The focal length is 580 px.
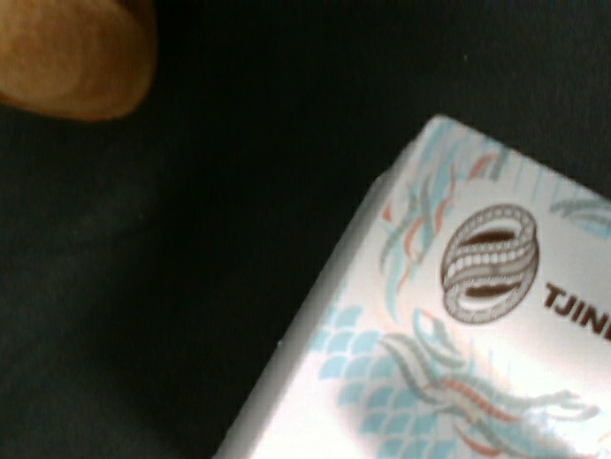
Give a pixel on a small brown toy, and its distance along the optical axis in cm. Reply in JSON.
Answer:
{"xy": [72, 53], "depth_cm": 12.2}

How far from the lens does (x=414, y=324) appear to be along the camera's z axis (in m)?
0.089

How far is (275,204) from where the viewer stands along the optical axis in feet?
0.604

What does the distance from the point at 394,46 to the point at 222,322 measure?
0.338 feet

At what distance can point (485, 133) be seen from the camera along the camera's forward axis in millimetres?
184

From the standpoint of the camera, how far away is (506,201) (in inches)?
3.54

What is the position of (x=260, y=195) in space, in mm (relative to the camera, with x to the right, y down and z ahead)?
(-15, -11, 184)

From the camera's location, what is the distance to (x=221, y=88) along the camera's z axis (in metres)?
0.185

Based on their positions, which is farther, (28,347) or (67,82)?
(28,347)

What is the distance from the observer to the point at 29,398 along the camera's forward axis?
186 millimetres

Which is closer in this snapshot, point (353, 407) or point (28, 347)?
point (353, 407)

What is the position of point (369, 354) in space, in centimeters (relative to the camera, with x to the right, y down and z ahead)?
(1.0, 1.9, 8.9)

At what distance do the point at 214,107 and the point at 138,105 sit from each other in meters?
0.024

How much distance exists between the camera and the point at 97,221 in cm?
18.6

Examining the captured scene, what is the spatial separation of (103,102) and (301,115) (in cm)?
6.4

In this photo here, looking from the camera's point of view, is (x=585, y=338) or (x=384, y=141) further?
(x=384, y=141)

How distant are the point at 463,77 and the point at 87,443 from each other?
165 millimetres

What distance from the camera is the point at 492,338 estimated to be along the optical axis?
0.291 feet
